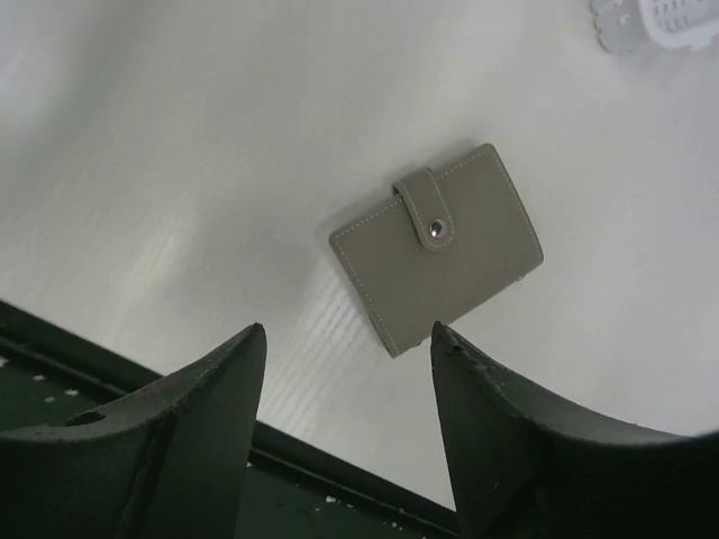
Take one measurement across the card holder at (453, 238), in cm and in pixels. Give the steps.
Physical size ≈ 8.2 cm
Opposite edges: (402, 179), (472, 308)
Size in the image = √((472 − 402)² + (308 − 179)²) = 147 px
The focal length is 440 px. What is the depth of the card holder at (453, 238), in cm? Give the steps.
Distance = focal length × physical size / size in the image = 440 × 8.2 / 147 = 24.5 cm
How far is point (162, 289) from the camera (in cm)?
21.2
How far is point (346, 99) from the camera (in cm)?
22.4
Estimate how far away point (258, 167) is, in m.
0.22
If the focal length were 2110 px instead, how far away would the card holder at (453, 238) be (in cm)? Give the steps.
Distance = focal length × physical size / size in the image = 2110 × 8.2 / 147 = 117.7 cm
